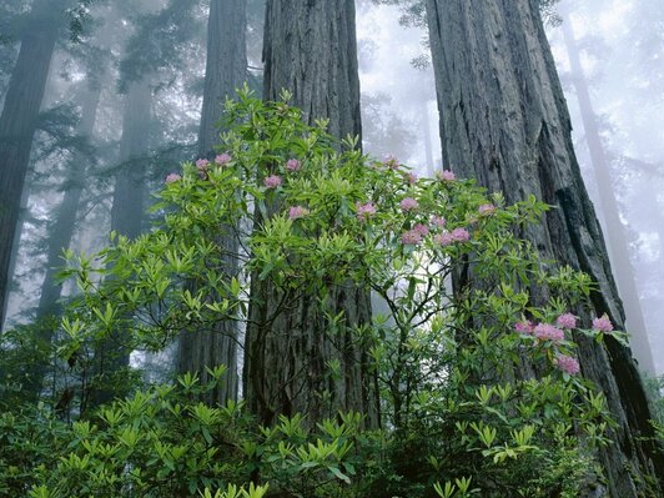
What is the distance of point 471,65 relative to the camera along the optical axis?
3666mm

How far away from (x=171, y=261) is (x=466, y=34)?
2.83 metres

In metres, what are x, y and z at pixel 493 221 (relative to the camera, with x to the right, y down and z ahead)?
(0.67, -0.11, 2.26)

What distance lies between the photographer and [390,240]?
7.04 ft

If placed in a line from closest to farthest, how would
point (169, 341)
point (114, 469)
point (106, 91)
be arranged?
point (114, 469), point (169, 341), point (106, 91)

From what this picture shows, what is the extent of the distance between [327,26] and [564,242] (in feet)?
7.09

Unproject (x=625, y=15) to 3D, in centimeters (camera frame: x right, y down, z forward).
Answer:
(1848, -1468, 3413)

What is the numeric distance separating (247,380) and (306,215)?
104cm

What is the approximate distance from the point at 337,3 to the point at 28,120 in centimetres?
1181

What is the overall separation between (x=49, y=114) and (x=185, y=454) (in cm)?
1420

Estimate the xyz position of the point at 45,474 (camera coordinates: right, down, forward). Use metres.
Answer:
(-1.11, 0.88, 2.16)

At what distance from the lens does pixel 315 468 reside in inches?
74.6

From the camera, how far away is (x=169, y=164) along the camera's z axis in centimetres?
1183

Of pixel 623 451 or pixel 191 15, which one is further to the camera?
pixel 191 15

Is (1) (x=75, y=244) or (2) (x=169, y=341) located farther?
(1) (x=75, y=244)

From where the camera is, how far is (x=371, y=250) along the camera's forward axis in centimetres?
199

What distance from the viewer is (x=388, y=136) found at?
27.3 meters

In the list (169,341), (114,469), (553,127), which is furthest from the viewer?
(553,127)

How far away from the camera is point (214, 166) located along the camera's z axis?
7.92ft

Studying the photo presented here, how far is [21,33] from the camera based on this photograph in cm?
1482

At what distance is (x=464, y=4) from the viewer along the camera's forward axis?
3895 mm

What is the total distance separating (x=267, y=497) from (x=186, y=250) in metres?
0.97

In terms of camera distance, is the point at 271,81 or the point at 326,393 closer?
the point at 326,393
